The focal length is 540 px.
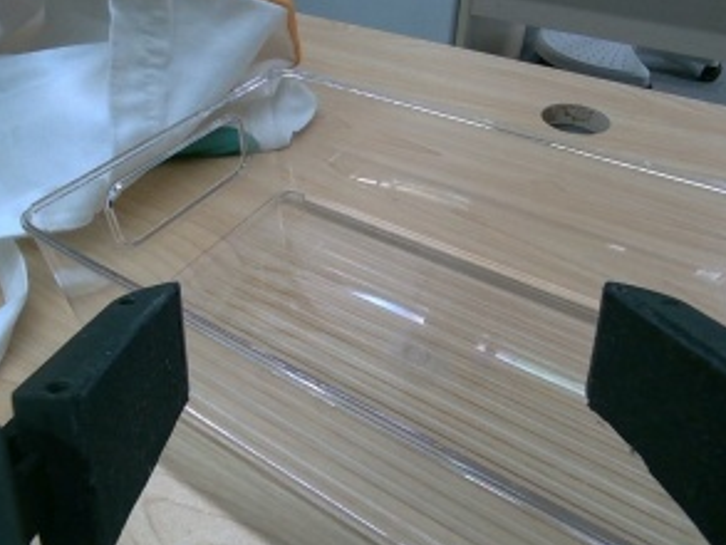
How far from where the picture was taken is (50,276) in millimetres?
275

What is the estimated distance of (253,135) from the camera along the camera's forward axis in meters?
0.356

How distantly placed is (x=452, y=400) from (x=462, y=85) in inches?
12.29

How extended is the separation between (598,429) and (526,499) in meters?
0.118

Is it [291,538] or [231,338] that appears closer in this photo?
[231,338]

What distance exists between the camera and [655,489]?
197mm

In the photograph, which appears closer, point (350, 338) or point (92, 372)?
point (92, 372)

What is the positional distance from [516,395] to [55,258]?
0.605 feet

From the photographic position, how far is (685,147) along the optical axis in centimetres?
38.2

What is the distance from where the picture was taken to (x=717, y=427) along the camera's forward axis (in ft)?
0.241

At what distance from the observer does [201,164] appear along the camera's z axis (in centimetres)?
35.2

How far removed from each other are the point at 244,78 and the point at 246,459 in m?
0.233

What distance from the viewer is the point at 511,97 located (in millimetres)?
436

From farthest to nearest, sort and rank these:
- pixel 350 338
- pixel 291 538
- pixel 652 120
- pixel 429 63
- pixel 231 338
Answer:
pixel 429 63 > pixel 652 120 > pixel 350 338 > pixel 291 538 > pixel 231 338

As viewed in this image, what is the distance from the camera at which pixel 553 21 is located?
4.405 ft

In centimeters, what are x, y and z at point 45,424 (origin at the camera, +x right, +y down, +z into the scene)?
(-3.8, 1.8, 6.3)

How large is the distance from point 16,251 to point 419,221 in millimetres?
212

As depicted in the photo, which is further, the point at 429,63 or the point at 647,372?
the point at 429,63

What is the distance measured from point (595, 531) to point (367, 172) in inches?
10.71

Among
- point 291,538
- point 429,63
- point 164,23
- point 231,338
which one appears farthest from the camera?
point 429,63

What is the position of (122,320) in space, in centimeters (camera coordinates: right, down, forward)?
(-3.7, 0.7, 8.1)

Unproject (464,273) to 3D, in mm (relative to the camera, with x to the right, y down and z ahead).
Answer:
(52, 1, 281)

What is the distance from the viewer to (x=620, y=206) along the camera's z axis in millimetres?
328
